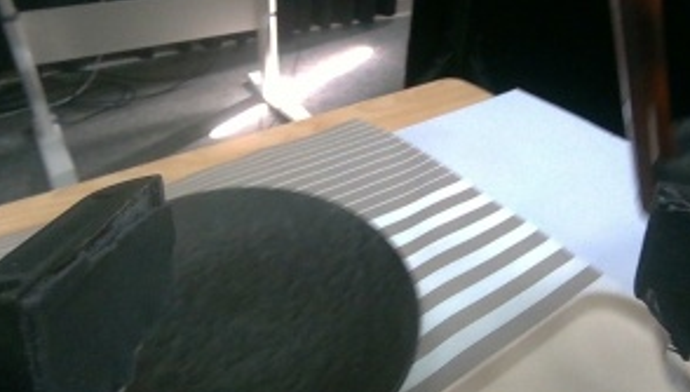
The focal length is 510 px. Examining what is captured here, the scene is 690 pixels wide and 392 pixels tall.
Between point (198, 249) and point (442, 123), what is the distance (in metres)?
0.29

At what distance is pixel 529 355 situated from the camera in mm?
292

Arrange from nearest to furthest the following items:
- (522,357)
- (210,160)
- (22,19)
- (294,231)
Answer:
(522,357), (294,231), (210,160), (22,19)

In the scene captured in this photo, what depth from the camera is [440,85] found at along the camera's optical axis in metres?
0.64

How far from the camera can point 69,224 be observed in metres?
0.07

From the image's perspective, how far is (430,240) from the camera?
0.37 metres

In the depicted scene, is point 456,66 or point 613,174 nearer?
point 613,174

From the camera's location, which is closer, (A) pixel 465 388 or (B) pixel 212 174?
(A) pixel 465 388

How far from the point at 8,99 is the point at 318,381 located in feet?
6.52

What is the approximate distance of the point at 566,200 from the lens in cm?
42.1

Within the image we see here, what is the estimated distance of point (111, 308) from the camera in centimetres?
7.6

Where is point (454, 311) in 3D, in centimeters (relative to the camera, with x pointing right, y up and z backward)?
(6.9, -7.2, -32.1)

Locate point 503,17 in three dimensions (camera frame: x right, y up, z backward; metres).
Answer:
(0.429, 0.483, -1.354)

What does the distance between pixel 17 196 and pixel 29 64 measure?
1.225 ft

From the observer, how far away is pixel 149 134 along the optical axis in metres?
1.67

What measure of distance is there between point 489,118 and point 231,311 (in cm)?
35.0

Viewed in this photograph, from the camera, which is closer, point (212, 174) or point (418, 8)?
point (212, 174)

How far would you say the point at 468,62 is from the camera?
1532 mm

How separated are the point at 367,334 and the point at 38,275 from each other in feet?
0.78

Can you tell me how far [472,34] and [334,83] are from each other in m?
0.71

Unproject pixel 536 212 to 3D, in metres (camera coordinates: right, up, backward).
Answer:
(0.154, -0.013, -0.407)

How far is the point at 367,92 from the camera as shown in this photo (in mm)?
2007

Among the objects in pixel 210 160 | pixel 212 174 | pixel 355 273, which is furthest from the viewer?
pixel 210 160
